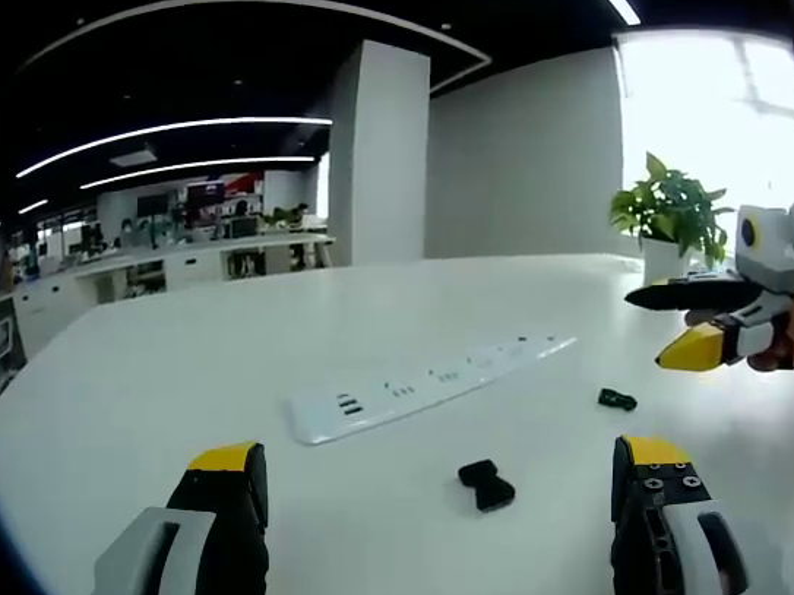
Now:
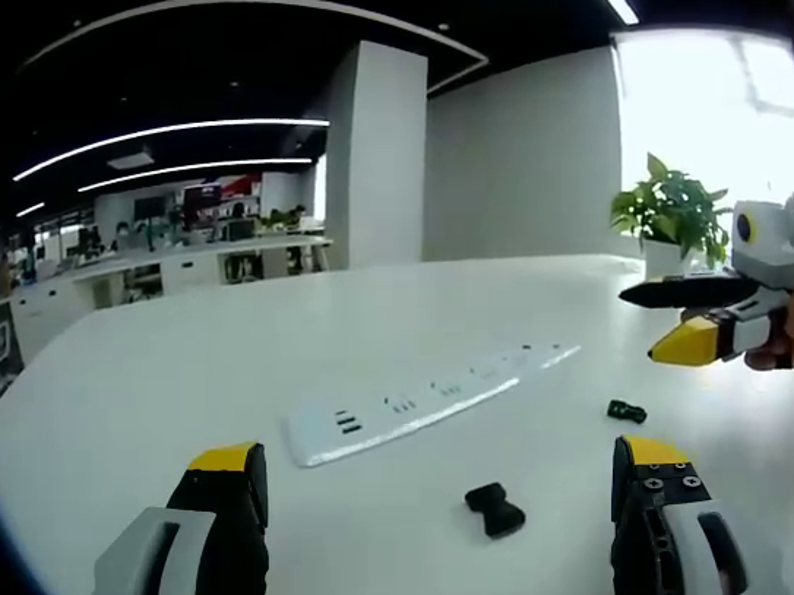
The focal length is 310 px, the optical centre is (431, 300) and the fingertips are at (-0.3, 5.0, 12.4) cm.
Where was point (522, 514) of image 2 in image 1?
[512, 488]
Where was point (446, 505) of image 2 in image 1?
[440, 480]
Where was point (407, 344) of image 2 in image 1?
[407, 335]
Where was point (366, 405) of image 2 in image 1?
[367, 389]
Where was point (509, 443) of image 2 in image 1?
[503, 426]
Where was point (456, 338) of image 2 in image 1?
[455, 330]
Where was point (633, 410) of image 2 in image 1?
[624, 398]
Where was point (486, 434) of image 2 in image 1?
[481, 417]
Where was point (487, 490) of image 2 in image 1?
[479, 466]
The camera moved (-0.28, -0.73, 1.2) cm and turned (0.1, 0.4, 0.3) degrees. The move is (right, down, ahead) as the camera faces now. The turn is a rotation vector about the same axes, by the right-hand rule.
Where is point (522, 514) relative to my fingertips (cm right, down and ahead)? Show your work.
In image 1: (512, 488)
Lens distortion: too large to triangulate
Estimated depth ≈ 11.5 cm
Right of the camera ≈ 4.2 cm
Down from the camera ≈ 10.0 cm
From the fingertips = (right, down, depth) - fingertips = (4.2, 10.0, 11.5) - (-0.3, 5.0, 12.4) = (4.5, 5.0, -0.9) cm
Between the fingers? no
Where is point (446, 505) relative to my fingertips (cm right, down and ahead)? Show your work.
In image 1: (440, 480)
Lens distortion: too large to triangulate
Estimated depth ≈ 13.0 cm
Right of the camera ≈ 0.7 cm
Down from the camera ≈ 10.2 cm
From the fingertips = (right, down, depth) - fingertips = (0.7, 10.2, 13.0) - (-0.3, 5.0, 12.4) = (1.0, 5.2, 0.6) cm
Between the fingers? no
